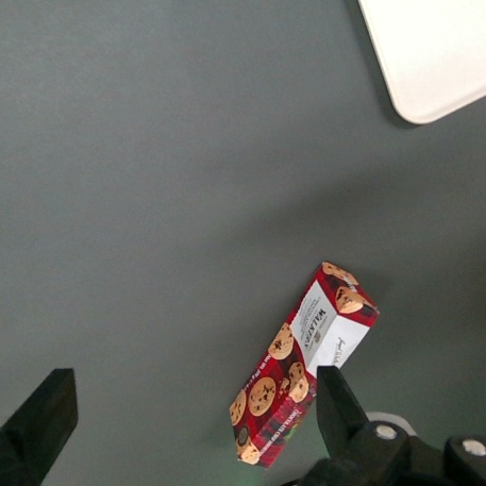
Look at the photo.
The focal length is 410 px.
Q: Where is the tray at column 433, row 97 vertically relative to where my hand is pointing, in the wrist camera image?
A: up: 0.150m
Q: Quick check: fingertips to the tray, along the approach axis, how far?
A: approximately 0.285m
Q: State the distance between the gripper fingertips and the box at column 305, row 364.
A: approximately 0.302m
Q: The tray, relative to the gripper: left side or right side?
A: right
